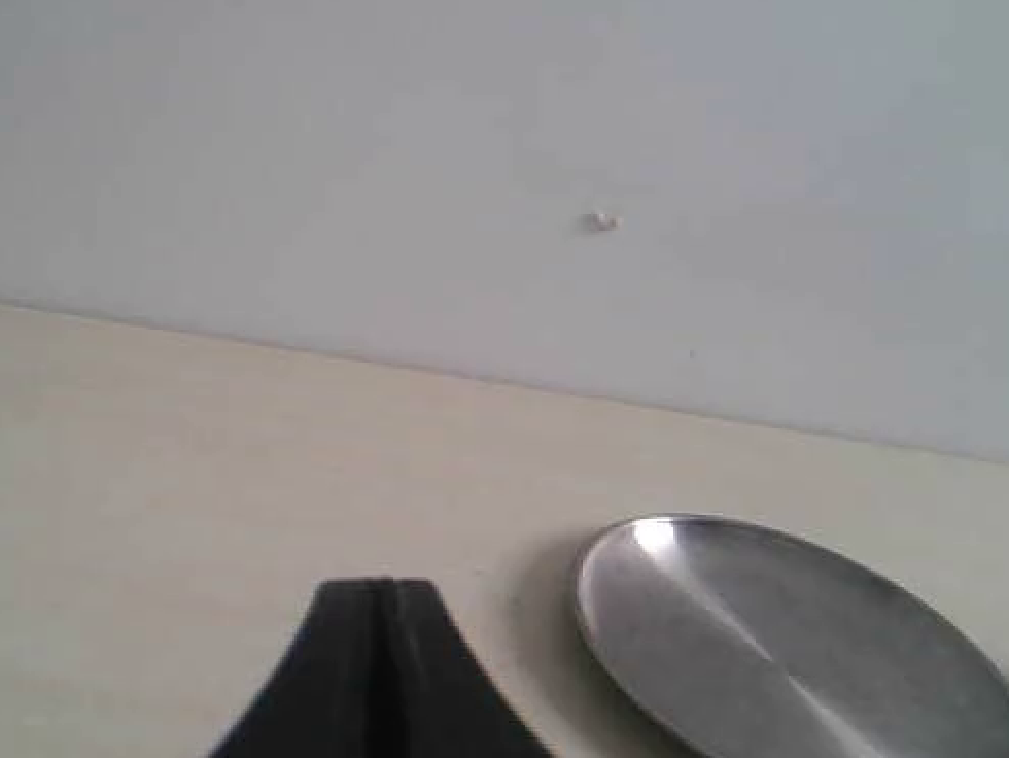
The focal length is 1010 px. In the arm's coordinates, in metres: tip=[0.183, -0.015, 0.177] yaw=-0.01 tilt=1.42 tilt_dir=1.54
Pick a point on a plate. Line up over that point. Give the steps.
Plate: at (802, 668)
Where the gripper would land: below the image
Error right in the image ≈ 0.235 m
Error up in the image ≈ 0.263 m
Image right, in the arm's axes = (cos(yaw), sin(yaw)) = (cos(-0.01), sin(-0.01)) = (1.000, -0.010)
Image up, in the arm's axes = (-sin(yaw), cos(yaw)) = (0.010, 1.000)
Move = error right * image right + error up * image up = 0.235 * (1.000, -0.010) + 0.263 * (0.010, 1.000) = (0.238, 0.261) m
Goal = tip + move = (0.183, -0.015) + (0.238, 0.261) = (0.421, 0.246) m
Distance to move = sqrt(0.238^2 + 0.261^2) = 0.353 m
Lined up to begin with (within 0.02 m)? 0.353 >= 0.02, so no
